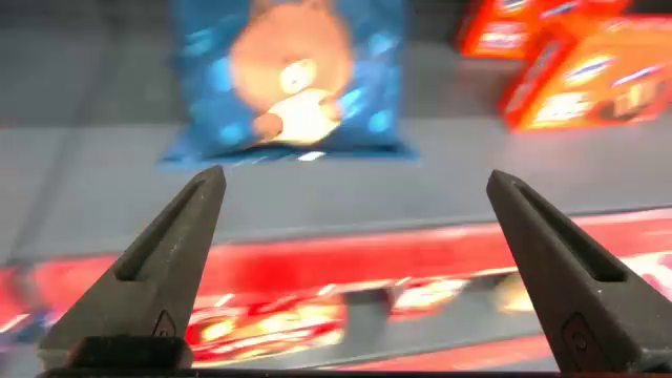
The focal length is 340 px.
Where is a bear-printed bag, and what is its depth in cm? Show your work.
Pixel: (290, 62)
Edges: (180, 82), (401, 82)
Apparent span = 401 - 180 = 221 px
Physical span: about 17.0 cm
Depth = focal length * physical span / apparent span = 340 * 17.0 / 221 = 26.2 cm
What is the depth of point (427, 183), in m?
0.29
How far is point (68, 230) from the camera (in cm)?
22.6
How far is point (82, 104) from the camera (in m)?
0.31
